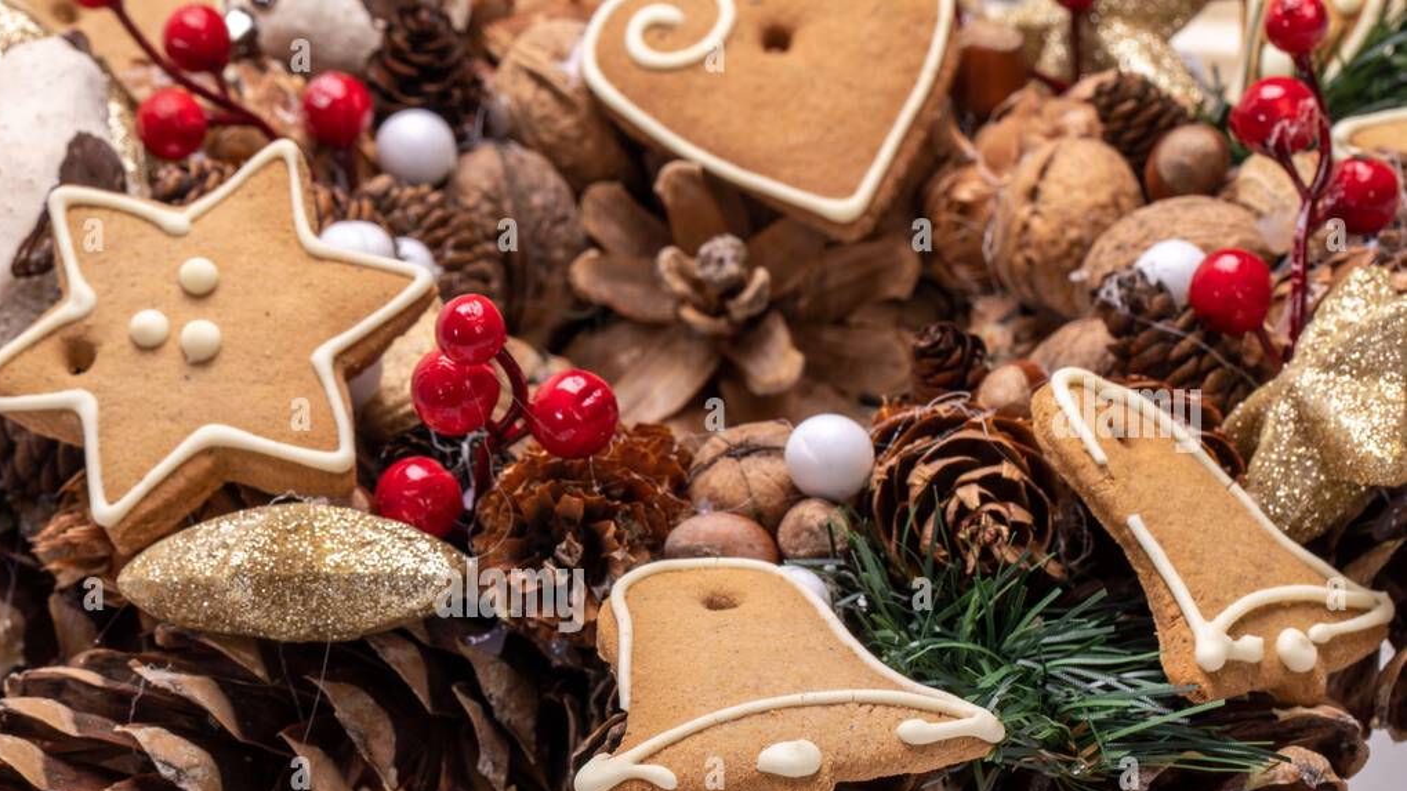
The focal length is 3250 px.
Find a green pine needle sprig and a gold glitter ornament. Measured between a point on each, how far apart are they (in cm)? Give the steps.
Green pine needle sprig: at (1034, 667), depth: about 59.8 cm
Gold glitter ornament: at (293, 573), depth: about 60.3 cm
Offset across the image: about 13.8 cm
Depth offset = 60.3 - 59.8 = 0.5 cm
Straight-line distance = sqrt(offset across the image^2 + depth offset^2) = sqrt(13.8^2 + 0.5^2) = 13.8 cm
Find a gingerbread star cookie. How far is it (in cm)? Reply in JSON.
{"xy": [202, 345], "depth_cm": 63.6}
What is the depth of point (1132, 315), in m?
0.649
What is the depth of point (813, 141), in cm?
69.8
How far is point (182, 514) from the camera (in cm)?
63.3
